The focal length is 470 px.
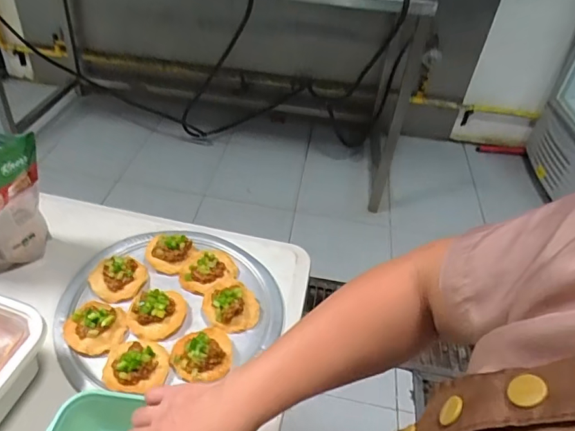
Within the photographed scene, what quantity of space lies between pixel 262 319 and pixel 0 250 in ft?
1.320

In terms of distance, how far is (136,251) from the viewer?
745mm

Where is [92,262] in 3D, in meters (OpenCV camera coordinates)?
(-0.304, 0.073, 0.710)

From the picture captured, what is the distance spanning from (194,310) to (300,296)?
0.543 feet

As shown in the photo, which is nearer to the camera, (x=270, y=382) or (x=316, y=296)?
(x=270, y=382)

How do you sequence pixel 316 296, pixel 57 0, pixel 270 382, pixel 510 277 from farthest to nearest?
pixel 57 0 > pixel 316 296 > pixel 270 382 > pixel 510 277

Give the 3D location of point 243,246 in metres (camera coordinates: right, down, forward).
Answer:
(-0.075, 0.053, 0.798)

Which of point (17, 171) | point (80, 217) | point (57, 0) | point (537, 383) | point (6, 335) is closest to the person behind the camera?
point (537, 383)

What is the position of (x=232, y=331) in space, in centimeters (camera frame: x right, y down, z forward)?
(-7.8, 16.2, 65.1)

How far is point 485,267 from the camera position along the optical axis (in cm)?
31.7

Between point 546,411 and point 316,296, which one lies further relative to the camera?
point 316,296

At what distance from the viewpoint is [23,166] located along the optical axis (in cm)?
64.3

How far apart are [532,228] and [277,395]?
0.239 meters

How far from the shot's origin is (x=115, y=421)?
50.2cm

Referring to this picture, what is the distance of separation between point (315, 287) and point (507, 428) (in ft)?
5.450

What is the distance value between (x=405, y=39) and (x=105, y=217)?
1.831 metres

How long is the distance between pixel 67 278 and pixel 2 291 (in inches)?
3.63

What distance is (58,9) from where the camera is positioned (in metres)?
2.351

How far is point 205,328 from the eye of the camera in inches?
25.79

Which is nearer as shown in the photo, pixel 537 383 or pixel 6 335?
pixel 537 383

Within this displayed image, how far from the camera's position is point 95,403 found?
1.628 feet

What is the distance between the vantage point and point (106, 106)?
2.552 meters

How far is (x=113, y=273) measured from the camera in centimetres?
69.3
